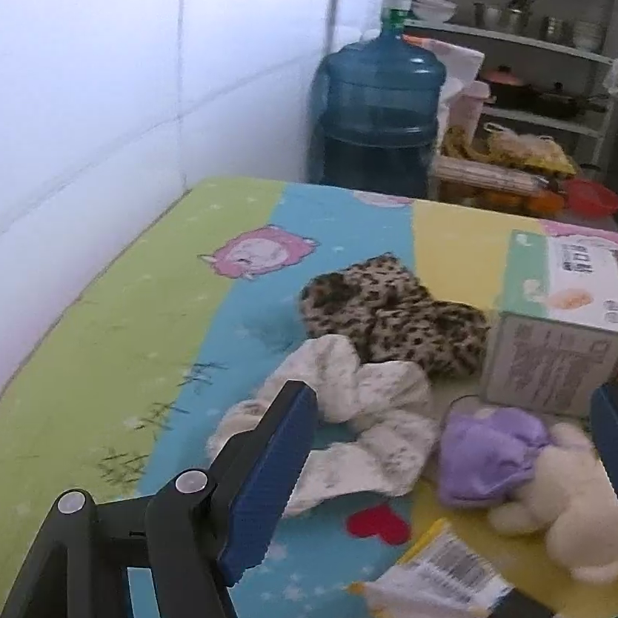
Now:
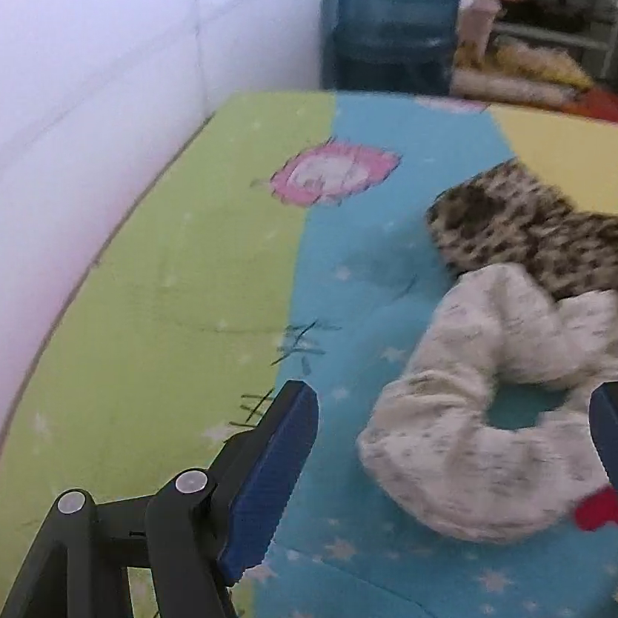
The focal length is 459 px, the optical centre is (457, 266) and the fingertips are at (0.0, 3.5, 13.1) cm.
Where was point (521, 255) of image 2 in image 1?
[362, 330]
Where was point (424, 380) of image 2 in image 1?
[255, 405]
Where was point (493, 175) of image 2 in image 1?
[365, 266]
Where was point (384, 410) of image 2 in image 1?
[225, 423]
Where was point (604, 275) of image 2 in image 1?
[423, 351]
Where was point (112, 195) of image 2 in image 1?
[93, 253]
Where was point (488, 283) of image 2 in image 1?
[322, 348]
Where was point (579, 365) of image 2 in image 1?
[357, 412]
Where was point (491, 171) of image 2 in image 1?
[365, 263]
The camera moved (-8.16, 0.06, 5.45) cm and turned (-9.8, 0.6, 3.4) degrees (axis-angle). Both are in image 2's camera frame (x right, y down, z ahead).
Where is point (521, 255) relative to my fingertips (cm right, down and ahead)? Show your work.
In image 1: (362, 330)
Lens distortion: small
Corrected for the turn = (362, 330) rotated by (9.8, -0.6, -3.4) degrees = (360, 257)
Parallax in x = 360 - 521 = -161 px
Pixels from centre = 360 - 457 = -97 px
Depth = (focal length · move right - pixels from centre · move ahead) / parallax = (459 · (-8.16) - (-97) · 5.45) / (-161) = (-3745.44 - (-528.65)) / (-161) = -3216.79 / (-161) = 20.0 cm
Right of the camera = (x - centre x) · depth / focal length = (521 - 457) · 20.0 / 459 = 2.8 cm
Down from the camera = (y - centre y) · depth / focal length = (255 - 266) · 20.0 / 459 = -0.5 cm
From the fingertips = (right, down, depth) - fingertips = (2.8, -0.5, 20.0) - (0.0, 3.5, 13.1) = (2.8, -4.0, 6.9) cm
If I closed now, would that point be between the fingertips? no
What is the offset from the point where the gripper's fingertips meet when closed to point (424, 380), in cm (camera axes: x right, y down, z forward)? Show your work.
In image 1: (255, 405)
Lens distortion: too large to triangulate
Estimated depth ≈ 14.1 cm
Right of the camera = (x - centre x) · depth / focal length = (424 - 457) · 14.1 / 459 = -1.0 cm
Down from the camera = (y - centre y) · depth / focal length = (380 - 266) · 14.1 / 459 = 3.5 cm
From the fingertips = (right, down, depth) - fingertips = (-1.0, 3.5, 14.1) - (0.0, 3.5, 13.1) = (-1.0, 0.0, 1.0) cm
If I closed now, would that point be between the fingertips? maybe
